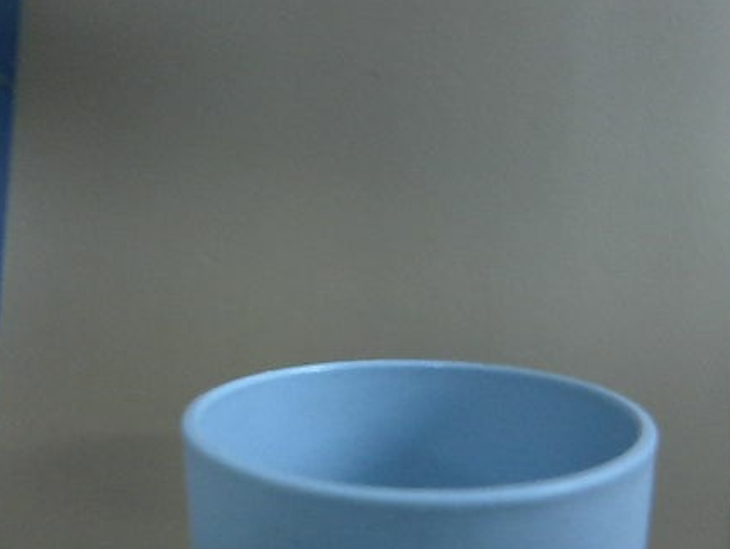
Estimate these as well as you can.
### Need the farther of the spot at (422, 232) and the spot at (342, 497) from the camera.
My answer is the spot at (422, 232).

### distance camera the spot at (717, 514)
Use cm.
Depth: 24 centimetres.

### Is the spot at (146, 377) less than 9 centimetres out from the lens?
nope

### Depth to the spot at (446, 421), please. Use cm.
18 centimetres from the camera.

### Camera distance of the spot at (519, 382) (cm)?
About 19 centimetres.

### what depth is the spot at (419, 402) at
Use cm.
Its depth is about 18 centimetres.

